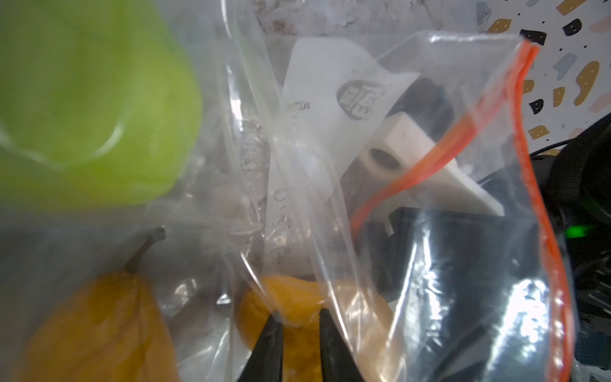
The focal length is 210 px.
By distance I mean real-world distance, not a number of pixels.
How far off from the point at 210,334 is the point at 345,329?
6.5 cm

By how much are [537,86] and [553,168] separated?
509 mm

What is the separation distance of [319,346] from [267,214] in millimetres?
67

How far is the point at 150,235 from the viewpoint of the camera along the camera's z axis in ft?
0.296

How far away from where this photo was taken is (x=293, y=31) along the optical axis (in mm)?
141

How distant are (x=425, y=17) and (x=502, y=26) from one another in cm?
34.9

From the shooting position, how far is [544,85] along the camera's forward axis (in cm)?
44.5

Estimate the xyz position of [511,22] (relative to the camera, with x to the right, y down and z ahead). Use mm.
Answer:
(436, -343, 445)

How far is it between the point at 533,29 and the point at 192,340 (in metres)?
0.720

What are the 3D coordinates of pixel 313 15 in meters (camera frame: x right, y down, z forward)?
(0.008, -0.122, 0.152)

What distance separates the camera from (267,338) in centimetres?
7.6

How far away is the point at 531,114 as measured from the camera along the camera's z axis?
1.537ft

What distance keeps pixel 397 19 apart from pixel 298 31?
15.3 cm

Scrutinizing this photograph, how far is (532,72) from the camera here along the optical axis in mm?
449

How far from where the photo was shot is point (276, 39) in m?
0.133

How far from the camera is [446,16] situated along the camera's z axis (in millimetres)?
327

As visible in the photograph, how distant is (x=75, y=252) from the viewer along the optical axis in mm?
78

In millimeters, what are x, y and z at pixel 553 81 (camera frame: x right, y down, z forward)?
(511, -223, 435)
